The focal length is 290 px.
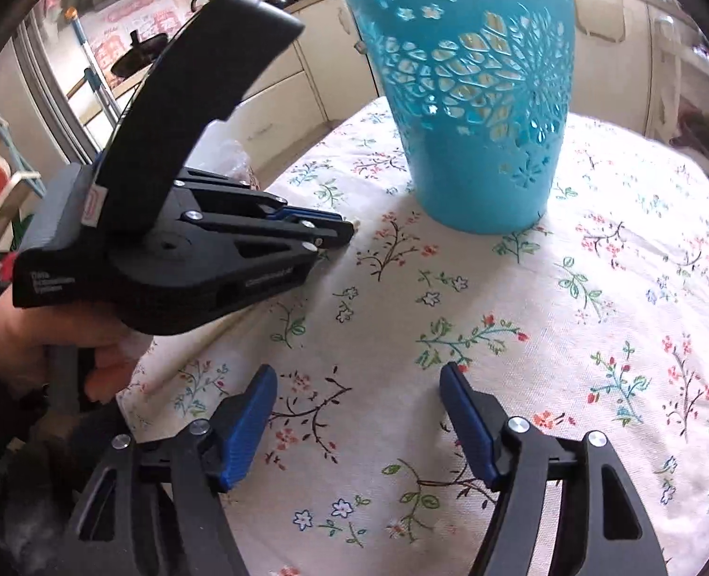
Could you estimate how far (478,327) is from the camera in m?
0.132

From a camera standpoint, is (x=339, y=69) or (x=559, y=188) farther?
(x=339, y=69)

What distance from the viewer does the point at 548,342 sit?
0.115 meters

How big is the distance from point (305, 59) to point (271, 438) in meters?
1.557

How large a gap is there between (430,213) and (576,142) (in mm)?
202

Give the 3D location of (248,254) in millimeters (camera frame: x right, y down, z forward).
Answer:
(-40, -13, 103)

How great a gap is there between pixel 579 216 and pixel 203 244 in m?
0.218

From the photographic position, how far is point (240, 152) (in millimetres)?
881

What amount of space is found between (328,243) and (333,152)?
0.171m

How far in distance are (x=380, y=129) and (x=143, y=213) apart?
29.7 cm

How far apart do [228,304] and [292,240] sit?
0.046 metres

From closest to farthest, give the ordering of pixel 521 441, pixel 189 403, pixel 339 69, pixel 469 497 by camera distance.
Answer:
pixel 521 441
pixel 469 497
pixel 189 403
pixel 339 69

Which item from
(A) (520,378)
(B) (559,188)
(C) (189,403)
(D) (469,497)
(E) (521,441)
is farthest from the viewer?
(B) (559,188)

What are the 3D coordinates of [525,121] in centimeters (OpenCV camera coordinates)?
(7.8, -7.8, 10.0)

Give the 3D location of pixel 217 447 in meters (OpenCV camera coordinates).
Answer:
(-0.040, 0.046, 0.068)

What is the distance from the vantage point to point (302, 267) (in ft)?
0.402

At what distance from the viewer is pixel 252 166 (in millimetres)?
1187

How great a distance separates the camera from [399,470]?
0.331 feet

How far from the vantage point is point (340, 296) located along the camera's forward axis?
0.167m

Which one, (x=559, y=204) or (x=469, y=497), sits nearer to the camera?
(x=469, y=497)

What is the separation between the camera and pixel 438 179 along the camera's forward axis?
152 mm

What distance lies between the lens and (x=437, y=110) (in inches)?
4.42

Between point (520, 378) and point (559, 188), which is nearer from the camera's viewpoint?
point (520, 378)
